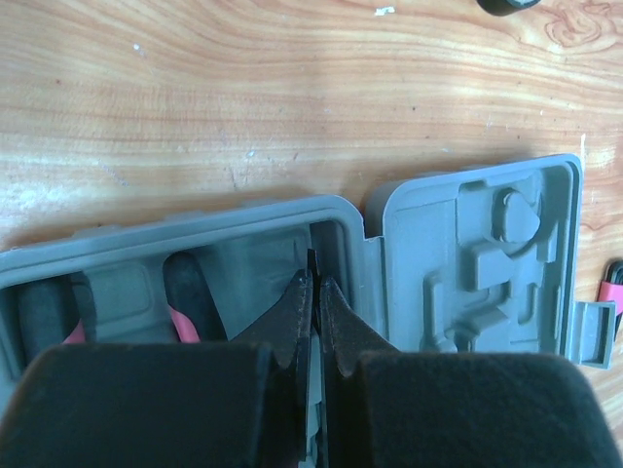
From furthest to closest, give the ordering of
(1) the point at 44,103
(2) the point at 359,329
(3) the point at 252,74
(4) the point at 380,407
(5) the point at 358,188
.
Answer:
(5) the point at 358,188 > (3) the point at 252,74 > (1) the point at 44,103 > (2) the point at 359,329 > (4) the point at 380,407

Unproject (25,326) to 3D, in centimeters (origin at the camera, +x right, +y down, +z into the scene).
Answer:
(-8.5, 2.6, 11.0)

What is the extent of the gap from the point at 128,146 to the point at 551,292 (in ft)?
0.732

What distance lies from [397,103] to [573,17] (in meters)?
0.121

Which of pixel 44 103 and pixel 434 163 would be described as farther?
pixel 434 163

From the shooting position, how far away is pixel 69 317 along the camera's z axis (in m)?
0.116

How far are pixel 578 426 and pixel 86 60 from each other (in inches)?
5.64

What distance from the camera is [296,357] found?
7.2cm

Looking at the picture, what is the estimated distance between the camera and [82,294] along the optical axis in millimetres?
122

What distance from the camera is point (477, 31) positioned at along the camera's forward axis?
17.5 cm

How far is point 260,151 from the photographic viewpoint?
144 millimetres

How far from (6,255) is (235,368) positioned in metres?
0.100

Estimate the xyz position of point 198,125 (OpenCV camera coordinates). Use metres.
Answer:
(-0.042, -0.039, 0.133)

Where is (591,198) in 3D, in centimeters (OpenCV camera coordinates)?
(17.3, -2.5, 23.8)

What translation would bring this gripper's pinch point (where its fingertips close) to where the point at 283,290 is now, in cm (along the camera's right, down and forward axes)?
(-1.3, 0.3, 0.4)

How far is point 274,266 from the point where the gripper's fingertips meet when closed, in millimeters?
17

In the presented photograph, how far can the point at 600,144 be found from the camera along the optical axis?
0.756ft

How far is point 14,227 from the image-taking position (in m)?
0.116

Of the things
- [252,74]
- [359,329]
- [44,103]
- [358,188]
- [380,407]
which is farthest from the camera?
[358,188]

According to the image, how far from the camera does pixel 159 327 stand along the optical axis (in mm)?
134

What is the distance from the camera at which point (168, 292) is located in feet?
0.418

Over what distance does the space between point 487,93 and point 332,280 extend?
0.412ft

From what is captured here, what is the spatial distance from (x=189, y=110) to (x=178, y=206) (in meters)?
0.033

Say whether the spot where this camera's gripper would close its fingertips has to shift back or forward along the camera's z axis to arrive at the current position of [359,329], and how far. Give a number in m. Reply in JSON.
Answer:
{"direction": "back", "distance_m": 0.058}

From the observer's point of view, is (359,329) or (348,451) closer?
(348,451)

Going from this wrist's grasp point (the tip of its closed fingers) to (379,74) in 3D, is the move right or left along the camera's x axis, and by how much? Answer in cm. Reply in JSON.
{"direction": "right", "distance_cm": 2.7}

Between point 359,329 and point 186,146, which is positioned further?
point 186,146
